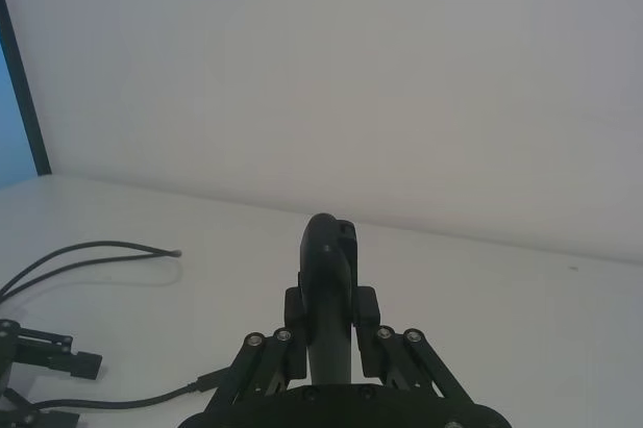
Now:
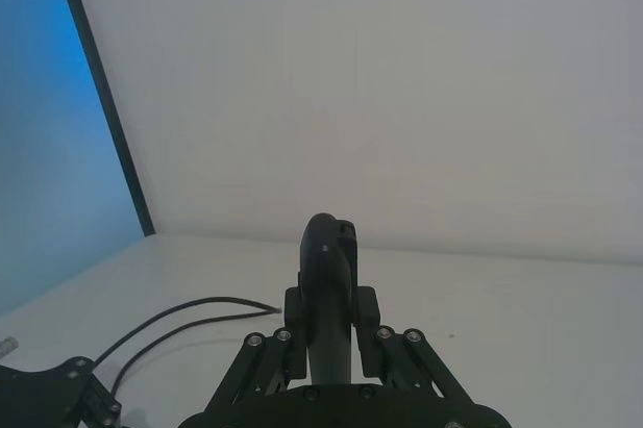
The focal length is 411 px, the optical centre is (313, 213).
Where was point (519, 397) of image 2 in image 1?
hidden
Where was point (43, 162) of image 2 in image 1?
out of view
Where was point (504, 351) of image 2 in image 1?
[390, 309]
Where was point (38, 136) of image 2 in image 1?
out of view
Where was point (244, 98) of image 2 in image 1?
[164, 34]
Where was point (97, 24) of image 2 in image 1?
out of view
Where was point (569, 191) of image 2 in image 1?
[469, 172]
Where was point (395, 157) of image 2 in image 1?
[315, 119]
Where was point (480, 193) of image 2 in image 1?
[391, 165]
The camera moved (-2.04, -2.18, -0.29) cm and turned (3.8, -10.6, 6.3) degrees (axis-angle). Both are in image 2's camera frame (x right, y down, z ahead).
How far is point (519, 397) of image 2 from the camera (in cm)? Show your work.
Same point in image 1: hidden, so can't triangulate
Estimated depth ≈ 35.9 cm
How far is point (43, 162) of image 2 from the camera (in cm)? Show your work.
Same point in image 1: out of view, so can't triangulate
Estimated depth ≈ 74.2 cm
